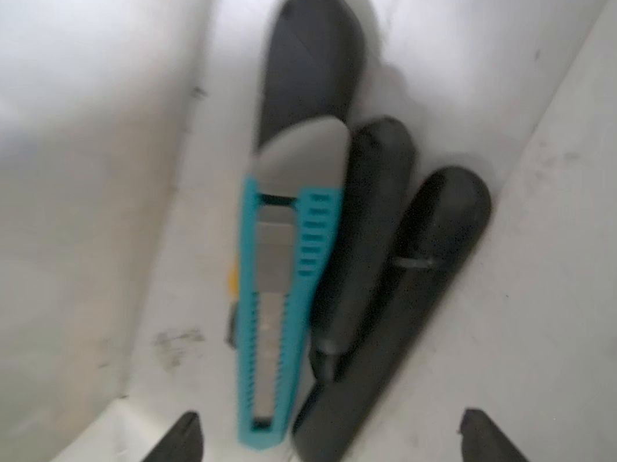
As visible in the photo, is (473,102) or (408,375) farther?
(408,375)

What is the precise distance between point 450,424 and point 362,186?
10.9cm

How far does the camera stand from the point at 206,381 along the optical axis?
212 mm

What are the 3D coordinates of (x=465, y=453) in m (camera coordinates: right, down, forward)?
(0.039, 0.051, 0.095)

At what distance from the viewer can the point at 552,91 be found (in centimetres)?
12.6

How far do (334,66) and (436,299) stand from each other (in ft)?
0.30

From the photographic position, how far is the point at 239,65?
6.00 inches

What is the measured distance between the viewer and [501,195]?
14.1 centimetres

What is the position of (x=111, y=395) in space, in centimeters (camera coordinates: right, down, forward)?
(-11.0, 8.6, 23.4)

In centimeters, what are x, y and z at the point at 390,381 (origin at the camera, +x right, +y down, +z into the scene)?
(3.6, 6.0, 16.8)

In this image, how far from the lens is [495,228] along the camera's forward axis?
0.15 metres

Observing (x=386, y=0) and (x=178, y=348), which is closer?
(x=386, y=0)

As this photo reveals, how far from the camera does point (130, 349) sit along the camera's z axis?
22.4 centimetres

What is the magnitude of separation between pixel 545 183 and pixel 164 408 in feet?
0.71

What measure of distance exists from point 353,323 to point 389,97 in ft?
0.27

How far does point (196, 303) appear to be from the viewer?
0.20 meters

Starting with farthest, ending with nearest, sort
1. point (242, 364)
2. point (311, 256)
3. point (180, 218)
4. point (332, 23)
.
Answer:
point (180, 218)
point (242, 364)
point (311, 256)
point (332, 23)

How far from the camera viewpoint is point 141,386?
0.746ft

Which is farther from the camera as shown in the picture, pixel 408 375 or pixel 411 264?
pixel 408 375

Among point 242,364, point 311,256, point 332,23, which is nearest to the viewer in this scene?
point 332,23

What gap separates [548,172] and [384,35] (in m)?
0.07

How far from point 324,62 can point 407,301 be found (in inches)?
3.46

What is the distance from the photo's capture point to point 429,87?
13.6cm
